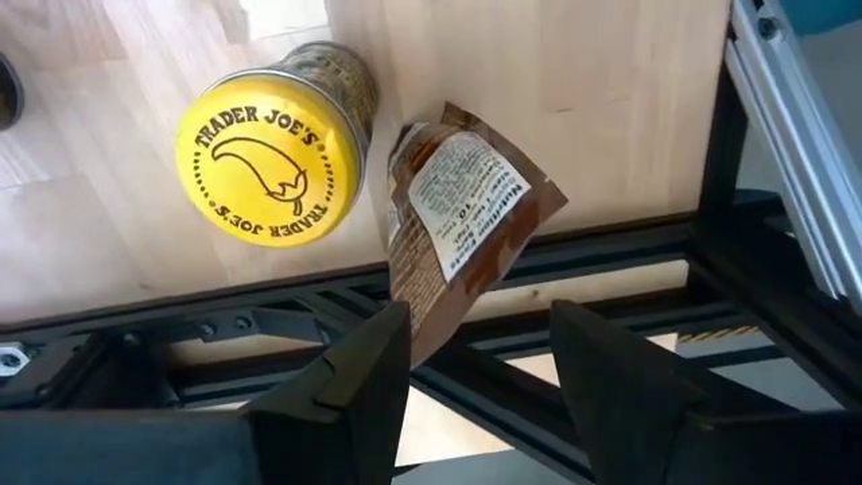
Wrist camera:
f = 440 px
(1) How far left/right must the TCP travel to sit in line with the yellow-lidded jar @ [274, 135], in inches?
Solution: left by 2.0 inches
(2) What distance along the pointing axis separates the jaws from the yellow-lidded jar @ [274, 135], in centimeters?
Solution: about 1.8 centimeters
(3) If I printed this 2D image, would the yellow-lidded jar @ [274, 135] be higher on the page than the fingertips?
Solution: yes
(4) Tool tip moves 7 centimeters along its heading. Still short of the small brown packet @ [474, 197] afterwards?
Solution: no
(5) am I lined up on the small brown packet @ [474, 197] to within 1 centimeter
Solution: no
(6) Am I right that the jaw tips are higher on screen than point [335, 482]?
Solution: yes
